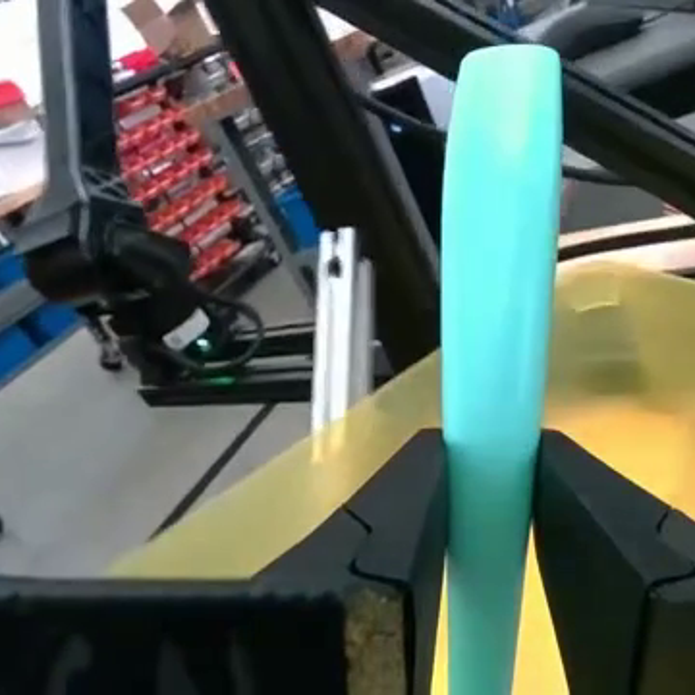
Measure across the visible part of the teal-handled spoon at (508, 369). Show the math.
True size ≈ 1.6 cm
Edge pixels: (441, 366), (547, 372)
Apparent size = √((547 - 441)² + (372 - 366)²) = 106 px
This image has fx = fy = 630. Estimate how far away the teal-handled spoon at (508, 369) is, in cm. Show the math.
Distance from the camera = focal length × true size / apparent size = 630 × 1.6 / 106 = 9.5 cm
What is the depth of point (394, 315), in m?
0.308
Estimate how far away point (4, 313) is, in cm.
223.4
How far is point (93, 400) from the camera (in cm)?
278.0
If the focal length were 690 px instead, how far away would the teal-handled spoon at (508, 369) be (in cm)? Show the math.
Distance from the camera = focal length × true size / apparent size = 690 × 1.6 / 106 = 10.4 cm
